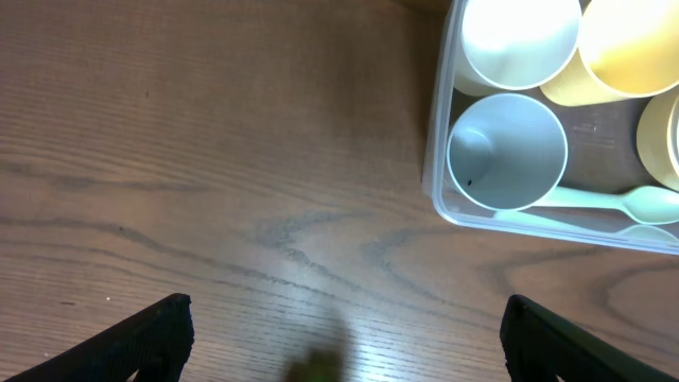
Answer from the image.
(1) How far is the yellow bowl at x=656, y=133 in front of your fingers, counting only the direction they point? I need it in cm.
Solution: 19.3 cm
(2) which way to nudge the arm for the yellow bowl at x=656, y=133, left or right
Solution: Right
